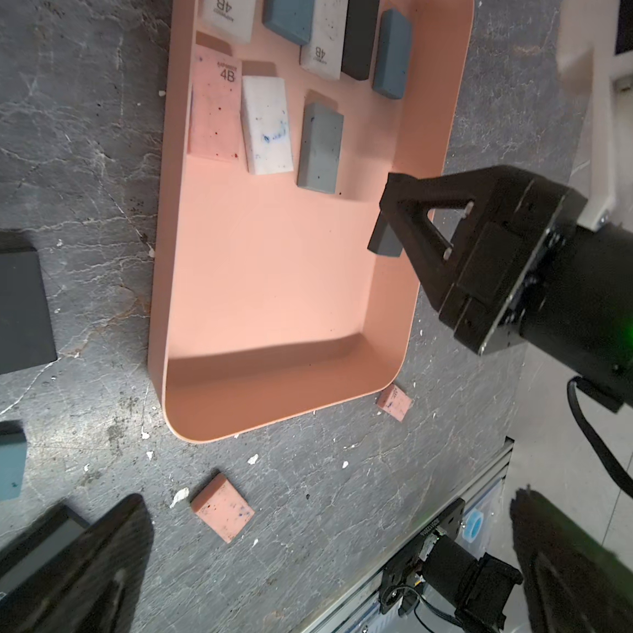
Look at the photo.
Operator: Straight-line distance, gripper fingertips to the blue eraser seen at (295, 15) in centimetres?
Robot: 21.3 centimetres
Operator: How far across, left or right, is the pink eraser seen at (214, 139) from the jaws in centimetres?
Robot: left 5.6 centimetres
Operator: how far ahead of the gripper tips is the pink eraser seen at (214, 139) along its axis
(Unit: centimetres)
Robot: 12.9 centimetres
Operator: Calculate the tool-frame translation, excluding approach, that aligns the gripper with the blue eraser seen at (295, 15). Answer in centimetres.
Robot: left 1.9 centimetres, then up 12.8 centimetres
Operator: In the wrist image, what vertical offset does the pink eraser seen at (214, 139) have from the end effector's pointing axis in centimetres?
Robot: up 7.5 centimetres
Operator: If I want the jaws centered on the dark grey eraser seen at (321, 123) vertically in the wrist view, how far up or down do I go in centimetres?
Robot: up 8.1 centimetres
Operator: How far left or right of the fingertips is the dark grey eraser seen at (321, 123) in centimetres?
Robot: left 0.7 centimetres
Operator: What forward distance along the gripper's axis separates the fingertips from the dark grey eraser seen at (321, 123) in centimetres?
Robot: 17.1 centimetres
